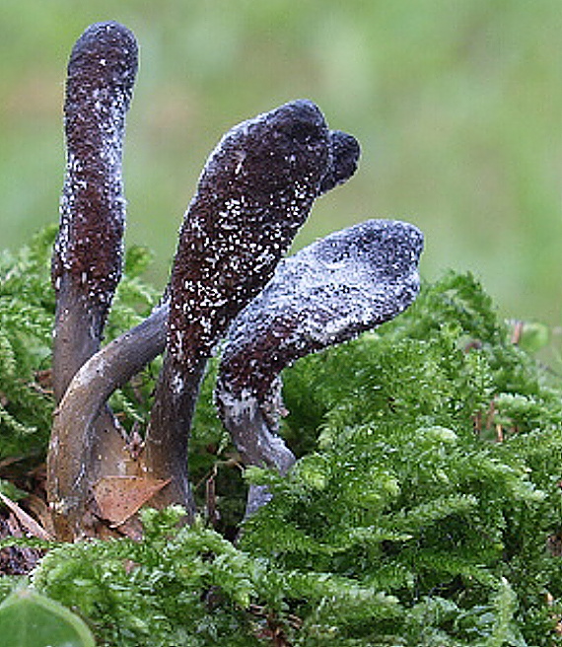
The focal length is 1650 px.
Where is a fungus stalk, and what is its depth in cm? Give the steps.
Location: (87, 228)
Edge pixels: (63, 512), (106, 23)
Span in pixels = sqrt((106 - 63)**2 + (512 - 23)**2) = 491 px
Physical span ~ 6.4 cm
Depth = focal length * physical span / span in pixels = 1650 * 6.4 / 491 = 21.5 cm
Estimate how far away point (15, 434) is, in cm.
23.9
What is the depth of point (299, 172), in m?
0.192
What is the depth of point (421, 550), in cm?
20.6
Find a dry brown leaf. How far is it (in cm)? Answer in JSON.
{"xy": [124, 495], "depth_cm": 21.1}
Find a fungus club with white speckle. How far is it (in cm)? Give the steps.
Location: (197, 290)
Edge pixels: (99, 535), (284, 105)
Span in pixels = sqrt((284 - 99)**2 + (535 - 105)**2) = 468 px
Physical span ~ 5.9 cm
Depth = focal length * physical span / span in pixels = 1650 * 5.9 / 468 = 20.8 cm
